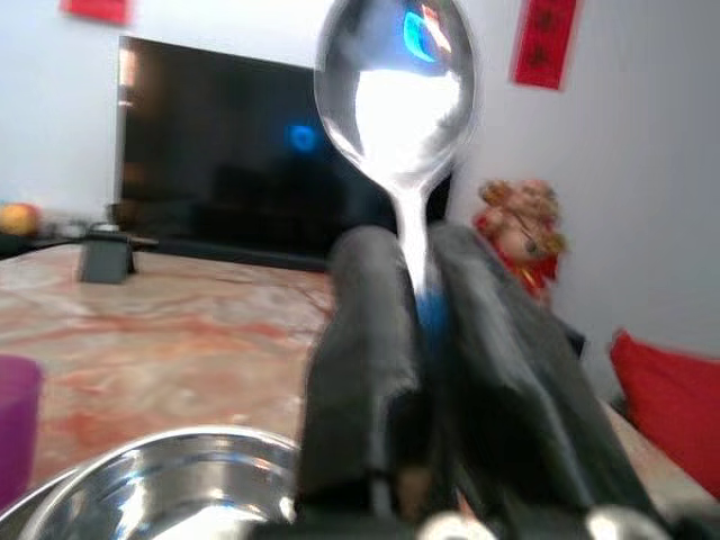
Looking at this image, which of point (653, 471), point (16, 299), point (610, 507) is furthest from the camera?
point (16, 299)

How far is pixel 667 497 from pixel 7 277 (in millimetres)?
857

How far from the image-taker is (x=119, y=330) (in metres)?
0.535

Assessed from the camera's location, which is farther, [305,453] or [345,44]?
[345,44]

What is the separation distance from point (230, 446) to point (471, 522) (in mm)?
242

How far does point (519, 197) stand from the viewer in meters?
1.483

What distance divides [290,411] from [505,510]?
367mm

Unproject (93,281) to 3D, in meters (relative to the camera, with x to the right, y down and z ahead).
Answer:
(-0.405, 0.033, 0.693)

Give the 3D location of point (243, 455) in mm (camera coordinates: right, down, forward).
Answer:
(-69, 120, 277)

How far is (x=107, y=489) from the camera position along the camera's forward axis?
0.780 feet

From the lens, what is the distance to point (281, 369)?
0.491 meters

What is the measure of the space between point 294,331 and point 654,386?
73.4 centimetres

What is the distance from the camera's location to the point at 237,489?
265 millimetres

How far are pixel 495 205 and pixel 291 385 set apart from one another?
121.6cm

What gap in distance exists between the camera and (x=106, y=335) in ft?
1.688

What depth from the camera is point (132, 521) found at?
23.7cm

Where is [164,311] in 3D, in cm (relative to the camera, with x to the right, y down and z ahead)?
(-26.2, 6.9, 61.5)

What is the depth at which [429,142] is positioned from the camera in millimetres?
110

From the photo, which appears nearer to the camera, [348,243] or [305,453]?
[305,453]

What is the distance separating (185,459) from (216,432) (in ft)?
0.076

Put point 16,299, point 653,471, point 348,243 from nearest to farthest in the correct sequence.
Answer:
point 348,243 → point 653,471 → point 16,299

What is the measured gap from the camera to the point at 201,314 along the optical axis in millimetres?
619

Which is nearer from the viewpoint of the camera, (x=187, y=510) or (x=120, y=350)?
(x=187, y=510)
